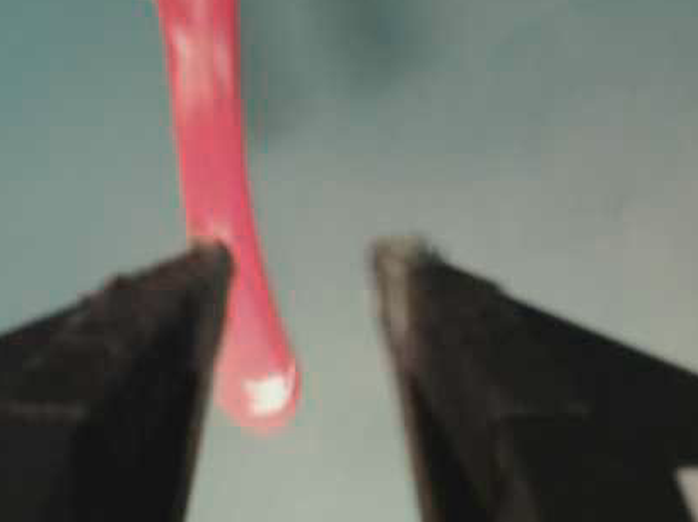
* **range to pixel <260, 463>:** 27.9 cm
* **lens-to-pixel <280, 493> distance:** 28.2 cm
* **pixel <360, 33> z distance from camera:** 21.7 cm
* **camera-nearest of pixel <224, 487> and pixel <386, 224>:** pixel <386, 224>
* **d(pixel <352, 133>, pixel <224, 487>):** 10.6 cm
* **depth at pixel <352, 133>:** 22.8 cm
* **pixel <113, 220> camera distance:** 25.0 cm
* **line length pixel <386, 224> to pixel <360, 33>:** 4.3 cm
